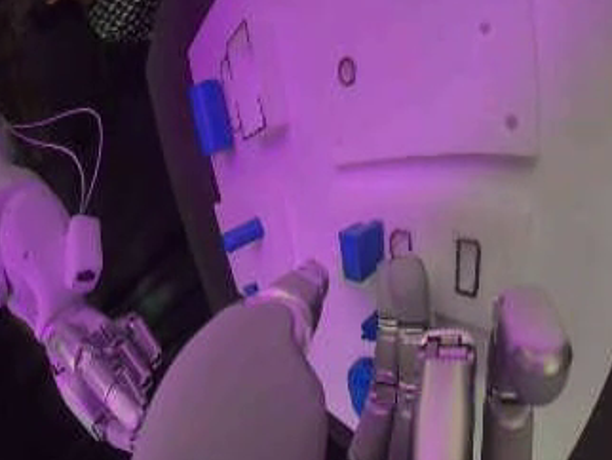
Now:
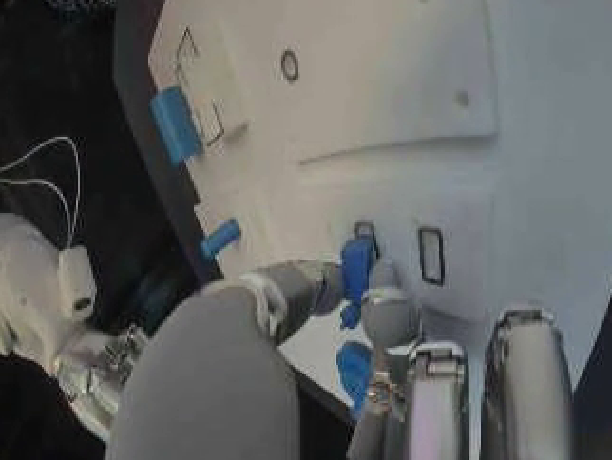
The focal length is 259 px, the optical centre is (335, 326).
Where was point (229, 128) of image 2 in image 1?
[271, 124]
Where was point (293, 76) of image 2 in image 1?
[349, 82]
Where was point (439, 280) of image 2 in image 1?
[472, 292]
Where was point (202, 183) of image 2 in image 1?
[227, 181]
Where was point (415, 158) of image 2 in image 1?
[458, 173]
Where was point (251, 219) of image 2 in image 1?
[277, 220]
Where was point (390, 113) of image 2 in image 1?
[441, 127]
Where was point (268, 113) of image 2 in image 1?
[314, 115]
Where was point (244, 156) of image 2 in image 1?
[279, 156]
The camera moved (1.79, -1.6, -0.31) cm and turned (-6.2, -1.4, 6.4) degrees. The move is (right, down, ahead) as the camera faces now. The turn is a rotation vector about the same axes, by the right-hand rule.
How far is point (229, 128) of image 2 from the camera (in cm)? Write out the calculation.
Same point in image 1: (271, 124)
Lens distortion: too large to triangulate
Depth by eye ≈ 14.7 cm
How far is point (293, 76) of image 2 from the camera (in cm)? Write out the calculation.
Same point in image 1: (349, 82)
Lens distortion: too large to triangulate
Depth by eye ≈ 10.5 cm
